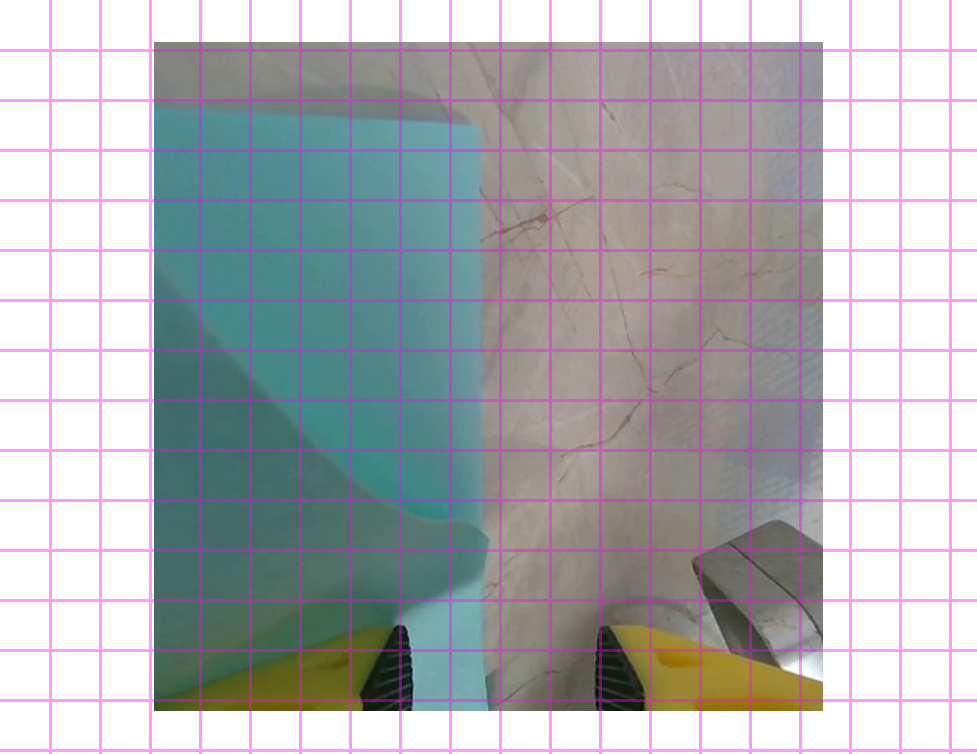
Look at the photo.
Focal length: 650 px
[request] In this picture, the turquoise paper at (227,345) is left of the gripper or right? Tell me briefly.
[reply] From what I can see, left.
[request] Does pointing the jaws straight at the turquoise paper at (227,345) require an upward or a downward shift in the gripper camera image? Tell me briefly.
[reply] Up, in its own frame.
